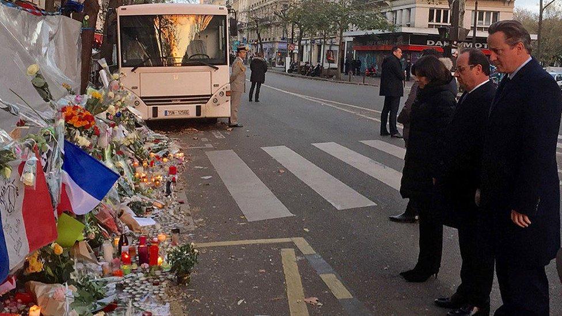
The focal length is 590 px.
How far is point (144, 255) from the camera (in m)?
5.008
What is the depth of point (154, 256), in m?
5.008
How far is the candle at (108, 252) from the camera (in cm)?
487.9
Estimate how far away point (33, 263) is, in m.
3.830
